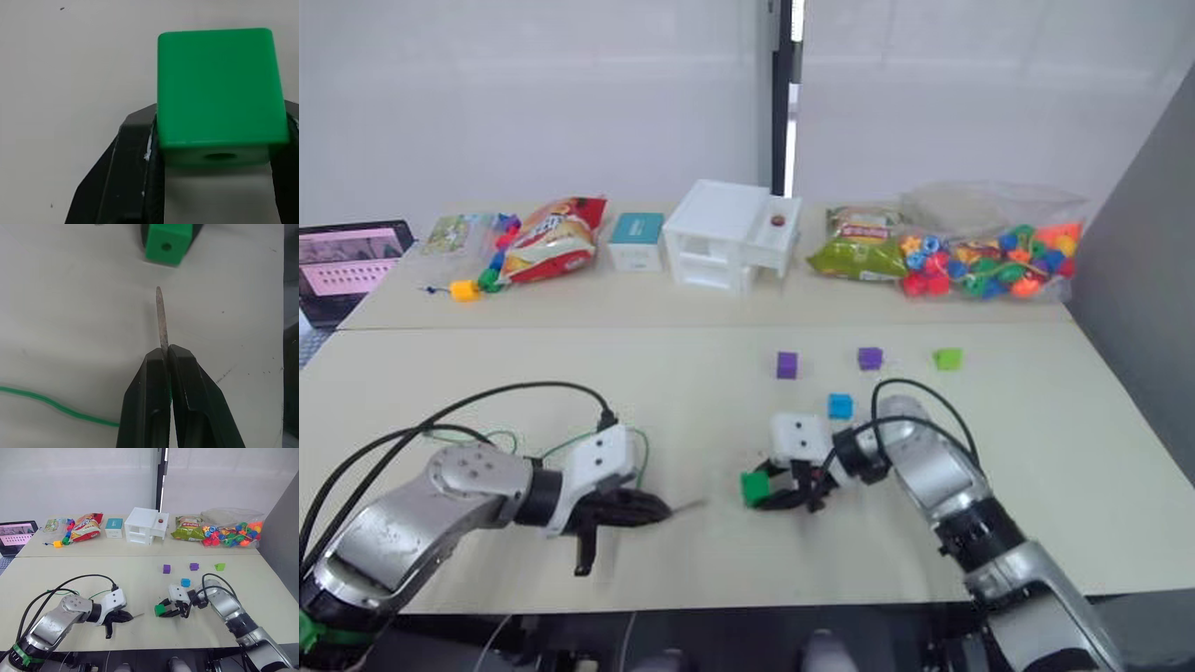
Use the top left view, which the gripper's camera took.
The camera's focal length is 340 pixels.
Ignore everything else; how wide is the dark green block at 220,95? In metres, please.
Around 0.027 metres
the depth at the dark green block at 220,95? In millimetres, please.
Around 75 millimetres
